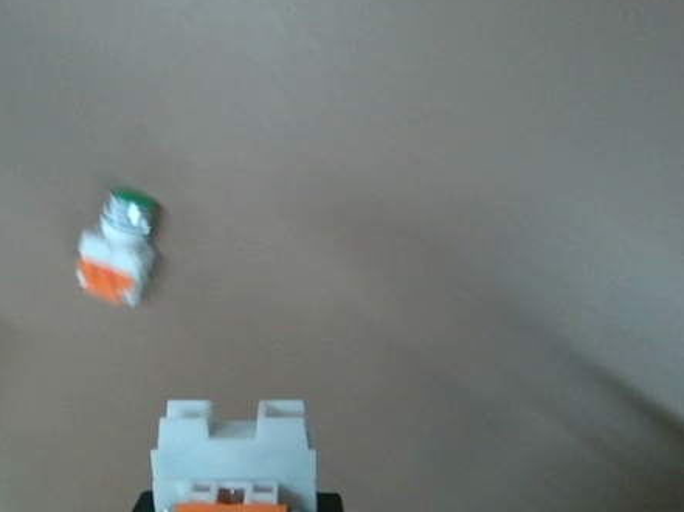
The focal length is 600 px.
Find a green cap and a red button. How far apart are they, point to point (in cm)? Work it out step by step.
Green cap: at (120, 247), depth ≈ 35.3 cm
Red button: at (233, 469), depth ≈ 13.3 cm
Gap in the image plane ≈ 11.2 cm
Depth gap = 35.3 - 13.3 = 22.0 cm
Straight-line distance = sqrt(gap in the image plane^2 + depth gap^2) = sqrt(11.2^2 + 22.0^2) = 24.7 cm
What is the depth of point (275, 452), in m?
0.133
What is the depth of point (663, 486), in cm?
39.2
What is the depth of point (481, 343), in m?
0.375
